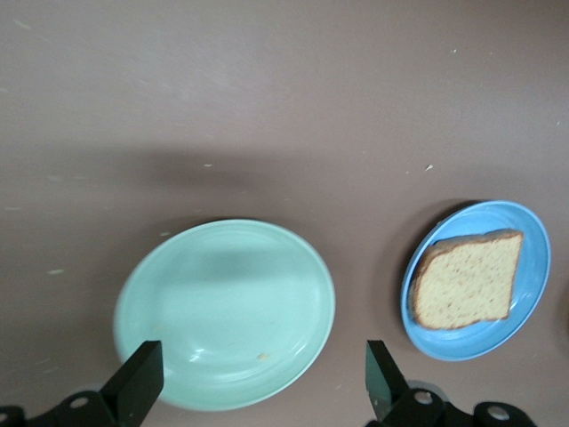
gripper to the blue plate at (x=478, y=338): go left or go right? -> Right.
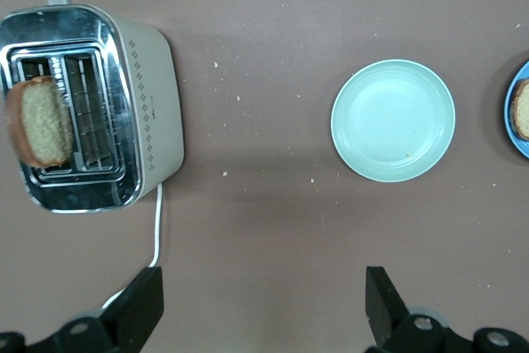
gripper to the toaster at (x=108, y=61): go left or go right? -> Left.
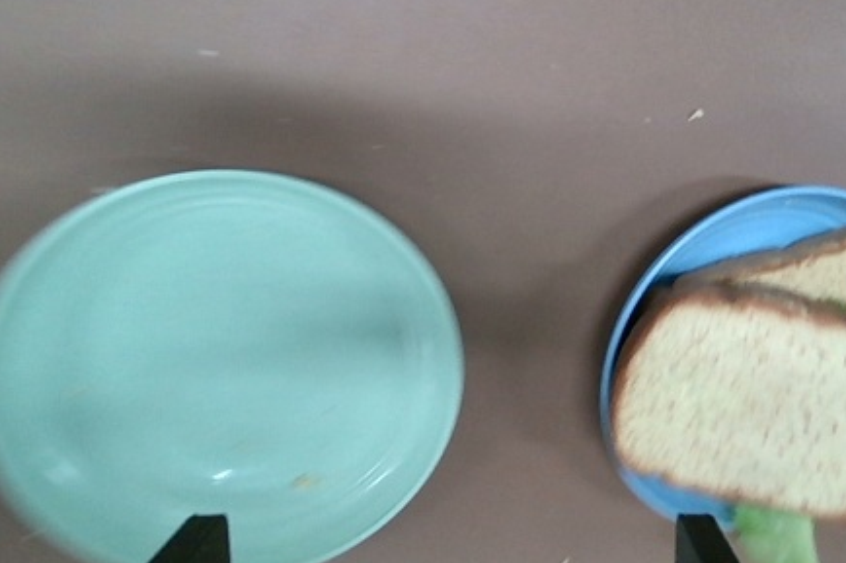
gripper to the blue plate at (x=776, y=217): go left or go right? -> Right.
